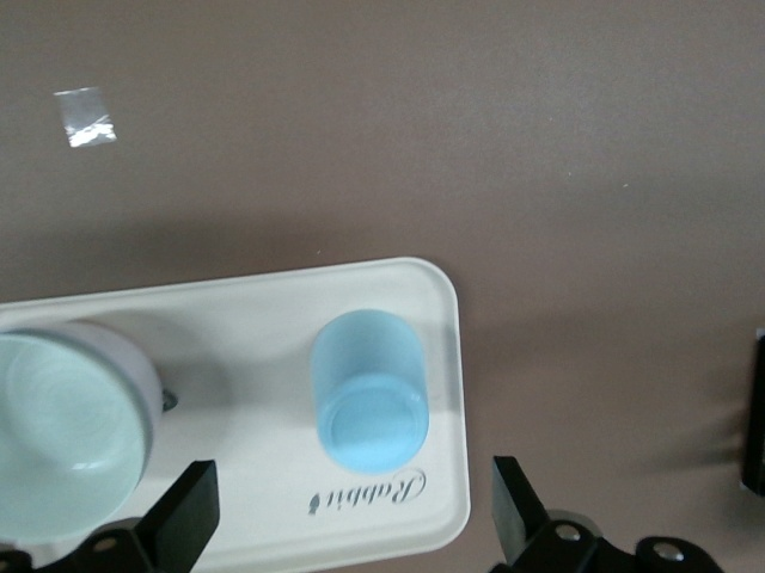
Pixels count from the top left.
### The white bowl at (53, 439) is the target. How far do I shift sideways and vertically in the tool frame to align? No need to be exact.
0.20 m to the left, 0.04 m down

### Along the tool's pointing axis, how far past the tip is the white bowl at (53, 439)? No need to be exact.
0.12 m

